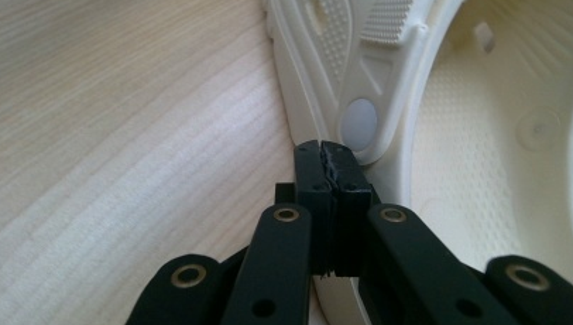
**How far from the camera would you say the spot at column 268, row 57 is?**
Close to 155 millimeters.

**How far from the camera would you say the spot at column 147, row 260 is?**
Close to 117 millimeters.

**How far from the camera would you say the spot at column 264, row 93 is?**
Close to 149 millimeters.

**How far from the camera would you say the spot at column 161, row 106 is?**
Close to 135 millimeters.

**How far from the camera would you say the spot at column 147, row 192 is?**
Close to 124 millimeters.

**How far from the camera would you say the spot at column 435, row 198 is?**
Close to 148 millimeters.

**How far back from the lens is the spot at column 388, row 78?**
That's 96 millimeters.

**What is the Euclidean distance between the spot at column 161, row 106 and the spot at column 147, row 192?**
Around 38 millimeters, point to point.

